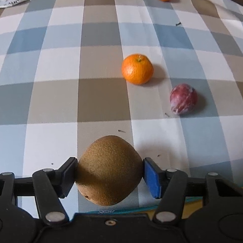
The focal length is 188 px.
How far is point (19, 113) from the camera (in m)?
0.22
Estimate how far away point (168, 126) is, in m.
0.22
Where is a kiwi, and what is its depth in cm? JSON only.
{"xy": [109, 170], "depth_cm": 12.8}
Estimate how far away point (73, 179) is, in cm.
13.2
